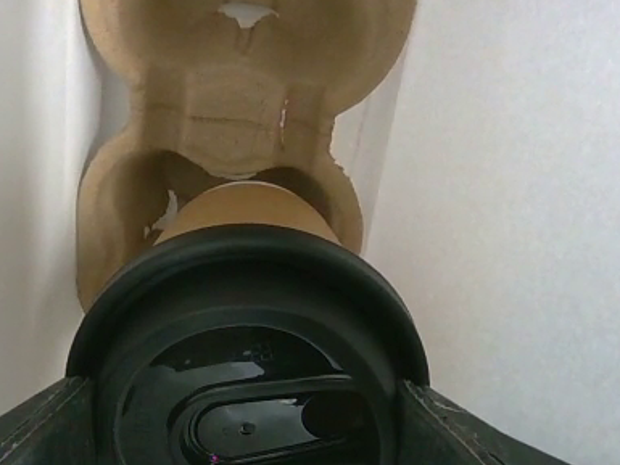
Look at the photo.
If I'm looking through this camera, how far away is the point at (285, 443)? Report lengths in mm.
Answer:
142 mm
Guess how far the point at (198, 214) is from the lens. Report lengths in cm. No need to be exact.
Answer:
17 cm
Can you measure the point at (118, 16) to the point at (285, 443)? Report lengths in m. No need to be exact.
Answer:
0.13 m
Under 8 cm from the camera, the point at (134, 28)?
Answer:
No
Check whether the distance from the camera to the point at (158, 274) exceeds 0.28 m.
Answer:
No
